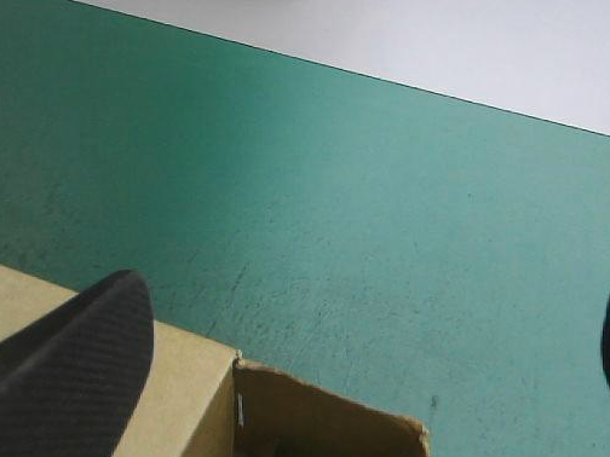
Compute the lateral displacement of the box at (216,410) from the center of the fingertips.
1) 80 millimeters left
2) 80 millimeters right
1
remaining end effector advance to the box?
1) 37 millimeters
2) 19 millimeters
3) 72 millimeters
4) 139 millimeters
4
